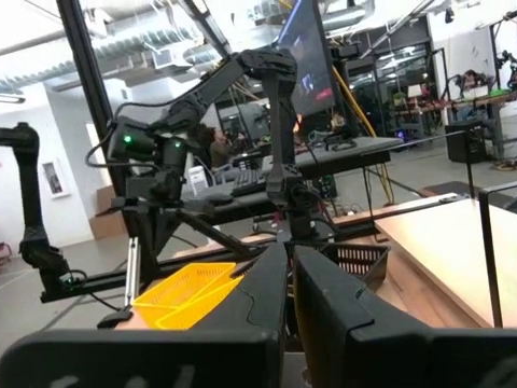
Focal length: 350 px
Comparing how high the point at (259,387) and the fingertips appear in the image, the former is lower.
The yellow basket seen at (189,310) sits 0.44 metres from the gripper's fingertips.
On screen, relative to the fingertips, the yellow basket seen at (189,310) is lower.
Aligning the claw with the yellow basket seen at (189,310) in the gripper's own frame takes 0.11 metres to the left and 0.28 metres down.
